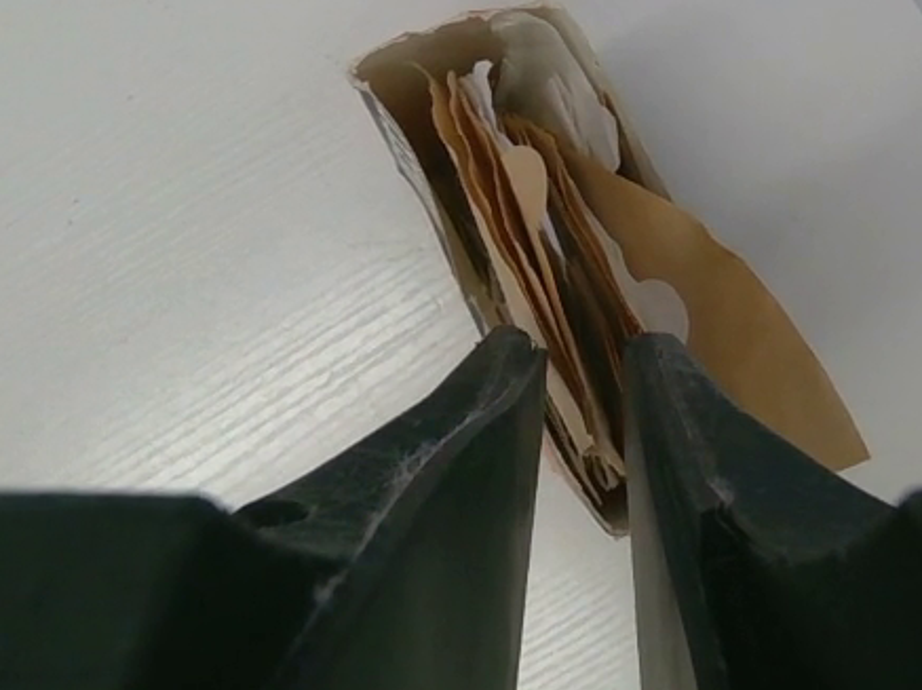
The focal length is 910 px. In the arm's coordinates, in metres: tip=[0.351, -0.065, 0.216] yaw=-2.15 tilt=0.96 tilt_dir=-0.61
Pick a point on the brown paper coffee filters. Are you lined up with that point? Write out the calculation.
Brown paper coffee filters: pixel (553, 214)
Going straight down, the gripper lands at: (577, 347)
Error right in the picture ≈ -0.005 m
Error up in the picture ≈ 0.028 m
Picture right, in the arm's axes = (cos(yaw), sin(yaw)) = (cos(-2.15), sin(-2.15)) = (-0.547, -0.837)
Picture up, in the arm's axes = (-sin(yaw), cos(yaw)) = (0.837, -0.547)
Move = error right * picture right + error up * picture up = -0.005 * (-0.547, -0.837) + 0.028 * (0.837, -0.547) = (0.026, -0.011) m
Goal = tip + move = (0.351, -0.065) + (0.026, -0.011) = (0.377, -0.076) m
Distance to move = sqrt(0.026^2 + (-0.011)^2) = 0.028 m
Lined up (within 0.02 m)? 0.028 >= 0.02, so no
